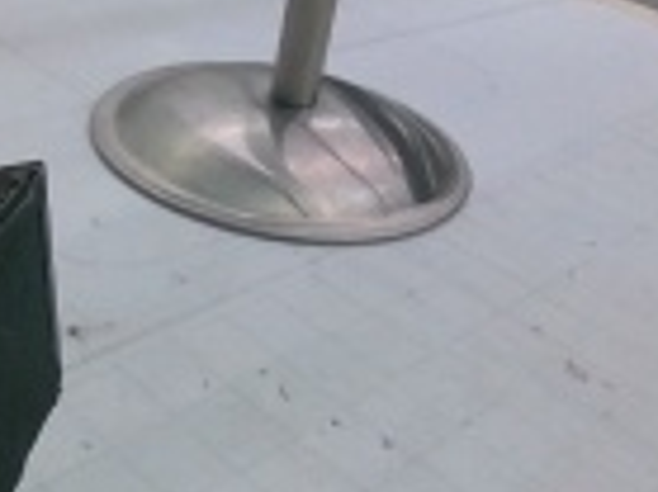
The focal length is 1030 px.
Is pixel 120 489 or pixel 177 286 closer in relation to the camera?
pixel 120 489

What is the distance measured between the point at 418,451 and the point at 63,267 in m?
0.119

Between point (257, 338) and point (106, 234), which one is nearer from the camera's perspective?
point (257, 338)

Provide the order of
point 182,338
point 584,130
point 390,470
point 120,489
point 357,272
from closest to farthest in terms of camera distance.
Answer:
point 120,489 < point 390,470 < point 182,338 < point 357,272 < point 584,130

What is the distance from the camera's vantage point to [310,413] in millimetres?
273

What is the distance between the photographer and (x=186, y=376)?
0.905ft

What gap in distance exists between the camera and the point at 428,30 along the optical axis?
22.12 inches

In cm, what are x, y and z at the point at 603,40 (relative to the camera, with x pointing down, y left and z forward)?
(-12.2, -16.3, 60.5)

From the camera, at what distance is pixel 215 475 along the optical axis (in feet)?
0.810

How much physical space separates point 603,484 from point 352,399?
6.8 cm

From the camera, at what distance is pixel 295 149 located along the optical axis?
38.2 centimetres

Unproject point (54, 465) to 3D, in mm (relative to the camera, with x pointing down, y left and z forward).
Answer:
(51, 64, 240)

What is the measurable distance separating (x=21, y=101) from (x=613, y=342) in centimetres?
23.7

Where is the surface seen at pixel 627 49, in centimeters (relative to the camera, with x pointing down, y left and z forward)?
(-11.6, -17.6, 60.2)

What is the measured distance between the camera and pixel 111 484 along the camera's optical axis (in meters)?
0.239

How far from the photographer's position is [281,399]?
0.274 meters

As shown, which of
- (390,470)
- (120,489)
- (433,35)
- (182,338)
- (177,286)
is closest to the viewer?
(120,489)

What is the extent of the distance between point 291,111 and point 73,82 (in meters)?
0.095

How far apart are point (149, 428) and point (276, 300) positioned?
0.230ft

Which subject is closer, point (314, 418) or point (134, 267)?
point (314, 418)

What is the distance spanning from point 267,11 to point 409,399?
31.0 centimetres

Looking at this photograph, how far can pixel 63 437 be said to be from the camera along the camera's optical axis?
24.9cm

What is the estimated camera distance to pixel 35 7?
0.487m
